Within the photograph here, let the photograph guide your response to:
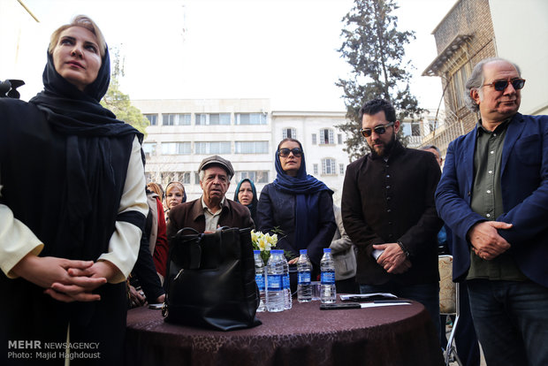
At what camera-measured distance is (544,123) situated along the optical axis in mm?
2078

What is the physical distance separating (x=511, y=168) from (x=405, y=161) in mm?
929

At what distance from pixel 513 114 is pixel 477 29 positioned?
1301 centimetres

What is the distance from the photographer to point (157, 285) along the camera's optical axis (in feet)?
7.25

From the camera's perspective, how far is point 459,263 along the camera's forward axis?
2.26 meters

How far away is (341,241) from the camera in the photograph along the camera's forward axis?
407 cm

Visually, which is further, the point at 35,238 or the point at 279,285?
the point at 279,285

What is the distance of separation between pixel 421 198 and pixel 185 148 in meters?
34.5

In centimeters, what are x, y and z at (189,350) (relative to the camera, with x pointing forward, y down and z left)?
(144, 66, 33)

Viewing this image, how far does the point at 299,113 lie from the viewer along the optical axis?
35.2 m

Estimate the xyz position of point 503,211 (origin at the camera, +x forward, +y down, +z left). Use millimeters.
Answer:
(2031, 159, -1273)

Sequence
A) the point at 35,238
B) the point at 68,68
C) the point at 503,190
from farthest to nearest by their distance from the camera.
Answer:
the point at 503,190, the point at 68,68, the point at 35,238

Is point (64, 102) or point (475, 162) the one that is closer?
point (64, 102)

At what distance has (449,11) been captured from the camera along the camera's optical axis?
578 inches

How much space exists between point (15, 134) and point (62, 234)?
0.44m

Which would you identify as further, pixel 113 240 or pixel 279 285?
pixel 279 285

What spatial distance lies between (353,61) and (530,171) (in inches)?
656

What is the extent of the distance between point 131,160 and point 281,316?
108cm

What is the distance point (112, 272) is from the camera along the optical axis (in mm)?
1534

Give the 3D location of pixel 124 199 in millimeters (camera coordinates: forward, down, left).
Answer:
(1740, 78, 712)

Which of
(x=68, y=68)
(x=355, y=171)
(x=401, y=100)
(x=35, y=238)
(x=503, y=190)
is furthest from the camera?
(x=401, y=100)

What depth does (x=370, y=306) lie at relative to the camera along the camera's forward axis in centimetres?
198

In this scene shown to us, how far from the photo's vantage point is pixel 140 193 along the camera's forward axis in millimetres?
1802
